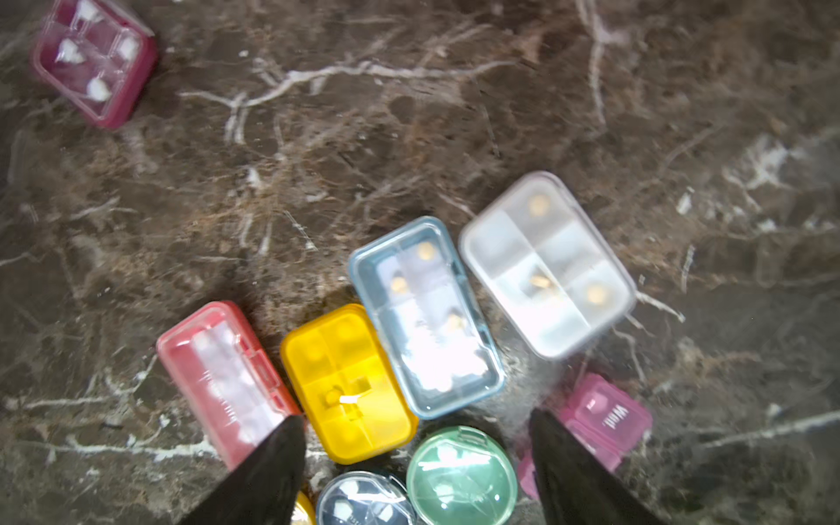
What's the lateral misalignment of the frosted white pillbox relative to the jaws?
Answer: right: 6.7 cm
Which way, up or down in its own camera frame, should the end effector shift to point directly at the frosted white pillbox?
Answer: up
Tell me the along-axis distance from the gripper's tips to the frosted white pillbox.
Answer: approximately 9.6 cm
